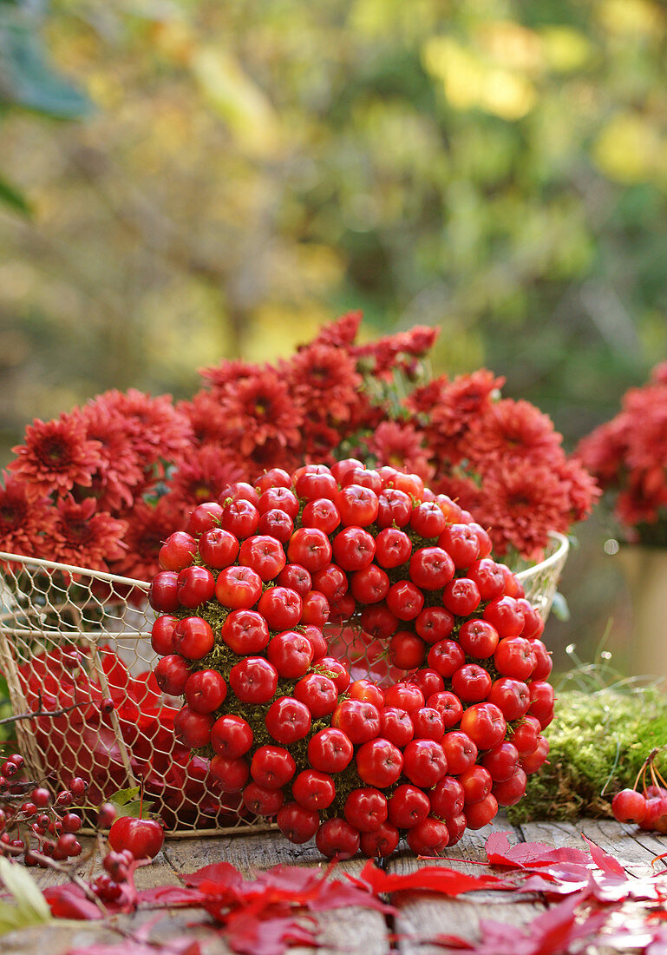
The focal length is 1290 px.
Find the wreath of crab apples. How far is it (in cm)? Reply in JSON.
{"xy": [310, 694], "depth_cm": 70.9}
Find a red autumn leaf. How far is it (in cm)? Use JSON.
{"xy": [426, 879], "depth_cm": 67.7}
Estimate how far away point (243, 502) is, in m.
0.742
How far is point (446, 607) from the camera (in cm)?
76.4
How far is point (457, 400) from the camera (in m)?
0.960
